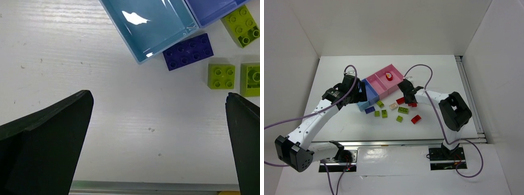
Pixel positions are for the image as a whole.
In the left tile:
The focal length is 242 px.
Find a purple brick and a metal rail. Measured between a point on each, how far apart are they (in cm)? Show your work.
Purple brick: at (189, 51), depth ≈ 31.5 cm
Metal rail: at (153, 191), depth ≈ 35.7 cm
Offset in the image plane ≈ 20.9 cm
Depth offset = 35.7 - 31.5 = 4.2 cm
Straight-line distance = √(offset in the image plane² + depth offset²) = √(20.9² + 4.2²) = 21.3 cm
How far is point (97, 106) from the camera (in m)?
0.33
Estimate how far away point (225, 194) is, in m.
0.37
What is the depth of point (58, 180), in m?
0.11
